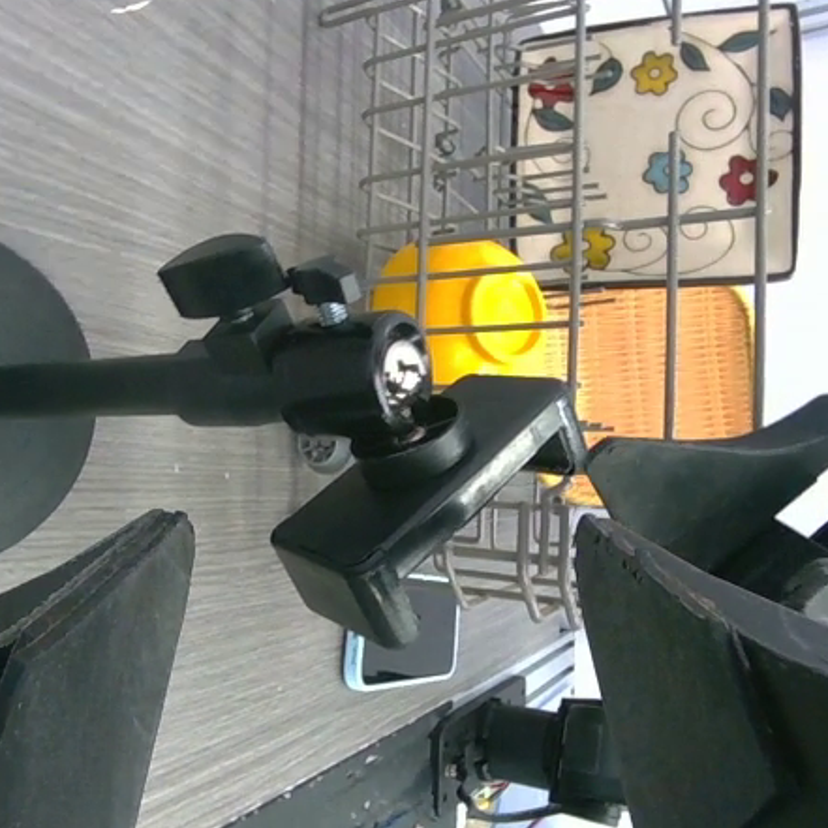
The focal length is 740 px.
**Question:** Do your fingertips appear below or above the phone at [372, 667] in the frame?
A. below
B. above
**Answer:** B.

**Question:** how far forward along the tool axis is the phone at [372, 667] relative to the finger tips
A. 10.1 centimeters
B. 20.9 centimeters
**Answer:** A.

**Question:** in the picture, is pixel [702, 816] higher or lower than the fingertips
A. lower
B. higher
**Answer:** A.

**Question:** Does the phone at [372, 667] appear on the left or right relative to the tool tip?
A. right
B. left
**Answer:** B.

